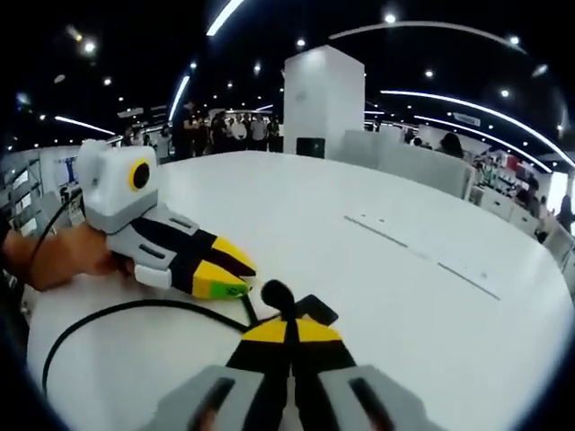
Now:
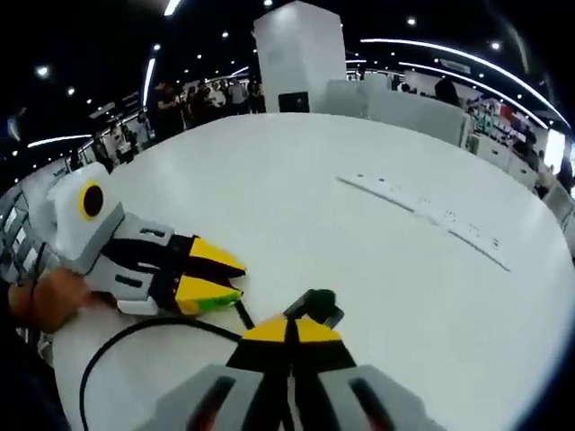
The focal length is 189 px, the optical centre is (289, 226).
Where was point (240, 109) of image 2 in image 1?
[258, 146]
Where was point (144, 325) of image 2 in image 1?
[146, 303]
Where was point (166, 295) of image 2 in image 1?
[184, 273]
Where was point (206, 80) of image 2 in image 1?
[231, 110]
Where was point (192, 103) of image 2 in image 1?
[215, 130]
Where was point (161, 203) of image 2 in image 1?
[179, 211]
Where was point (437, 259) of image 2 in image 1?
[426, 285]
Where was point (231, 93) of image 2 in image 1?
[252, 128]
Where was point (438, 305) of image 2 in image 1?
[426, 320]
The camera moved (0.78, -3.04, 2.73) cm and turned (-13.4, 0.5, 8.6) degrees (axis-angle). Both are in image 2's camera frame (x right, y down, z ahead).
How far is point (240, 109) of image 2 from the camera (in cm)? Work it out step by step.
In image 1: (258, 146)
Lens distortion: too large to triangulate
Depth ~ 451.0 cm
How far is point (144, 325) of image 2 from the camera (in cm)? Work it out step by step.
In image 1: (146, 303)
Lens distortion: too large to triangulate
Depth ~ 11.7 cm
